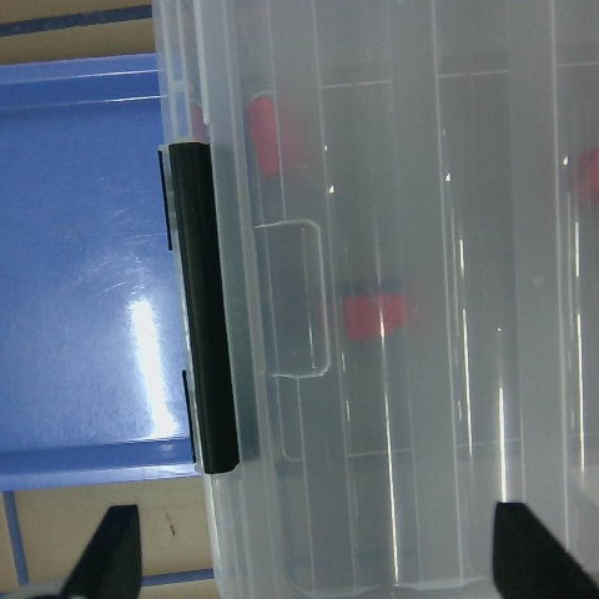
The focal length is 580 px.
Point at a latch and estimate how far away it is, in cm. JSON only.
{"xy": [205, 313], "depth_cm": 30.6}
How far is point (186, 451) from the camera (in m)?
0.478
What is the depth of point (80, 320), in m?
0.479
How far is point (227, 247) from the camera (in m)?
0.308
